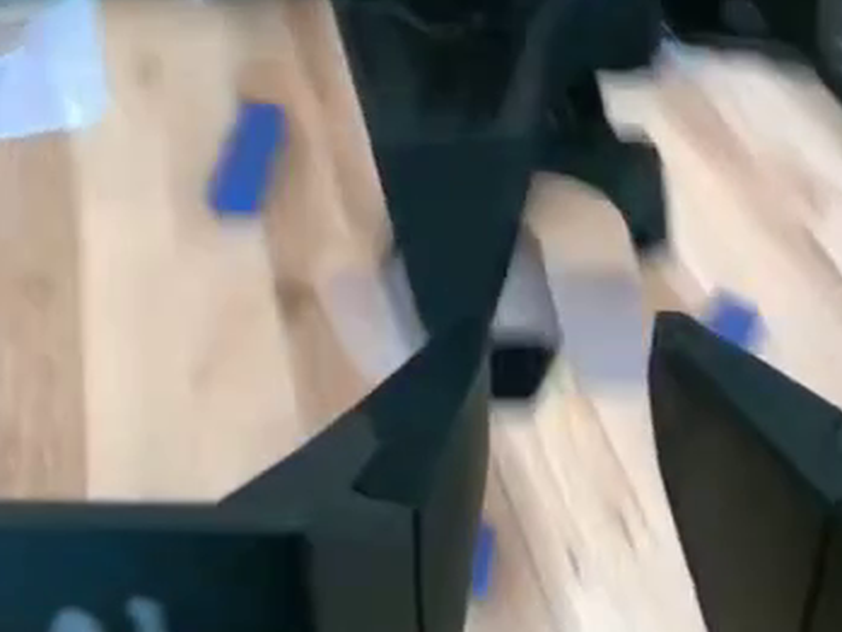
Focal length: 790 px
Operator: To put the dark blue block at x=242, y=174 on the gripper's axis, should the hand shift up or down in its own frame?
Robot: down
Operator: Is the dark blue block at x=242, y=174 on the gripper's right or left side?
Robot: left
